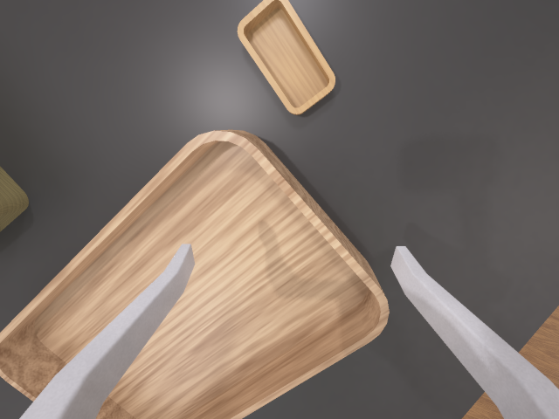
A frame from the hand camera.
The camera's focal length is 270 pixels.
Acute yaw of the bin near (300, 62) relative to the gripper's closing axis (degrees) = 53
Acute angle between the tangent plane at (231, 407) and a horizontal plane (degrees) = 90
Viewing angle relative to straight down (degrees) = 17
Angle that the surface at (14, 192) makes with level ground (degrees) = 90
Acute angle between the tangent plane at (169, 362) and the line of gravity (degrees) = 90
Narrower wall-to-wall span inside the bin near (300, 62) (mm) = 31
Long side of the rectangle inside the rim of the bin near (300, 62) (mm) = 63
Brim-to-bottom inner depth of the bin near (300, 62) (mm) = 14
